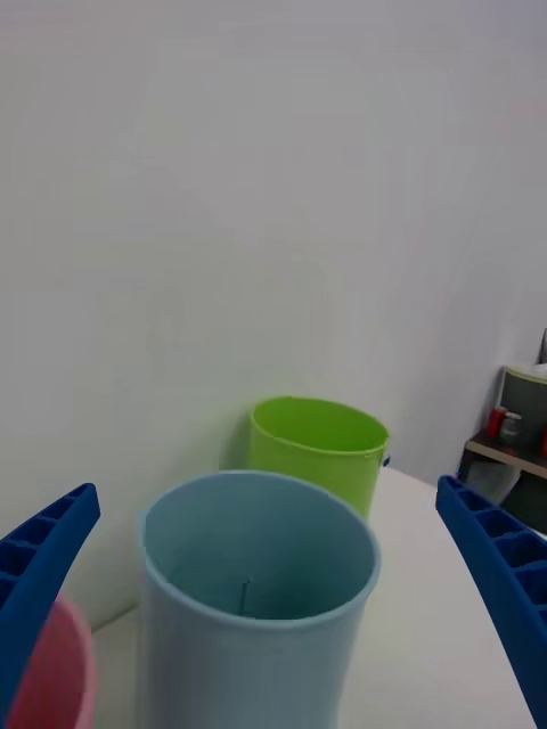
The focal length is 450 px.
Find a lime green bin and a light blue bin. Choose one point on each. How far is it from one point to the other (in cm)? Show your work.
Lime green bin: at (325, 453), depth ~ 45.5 cm
Light blue bin: at (239, 598), depth ~ 40.9 cm
Offset in the image plane ~ 15.0 cm
Depth offset = 45.5 - 40.9 = 4.6 cm
Total distance = sqrt(offset in the image plane**2 + depth offset**2) = sqrt(15.0**2 + 4.6**2) = 15.7 cm
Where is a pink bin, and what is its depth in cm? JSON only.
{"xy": [62, 677], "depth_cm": 23.5}
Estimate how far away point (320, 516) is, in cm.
37.2
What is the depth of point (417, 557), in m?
0.664
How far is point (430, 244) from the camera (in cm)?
77.6
